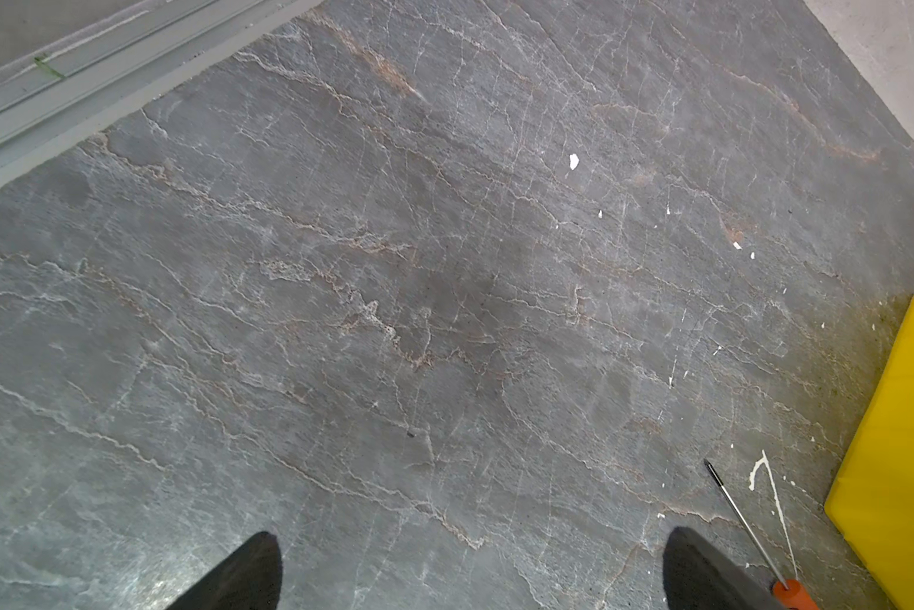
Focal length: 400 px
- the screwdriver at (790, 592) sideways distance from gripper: right: 7.0 inches
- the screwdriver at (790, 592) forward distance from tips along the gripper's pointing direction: 2.9 inches
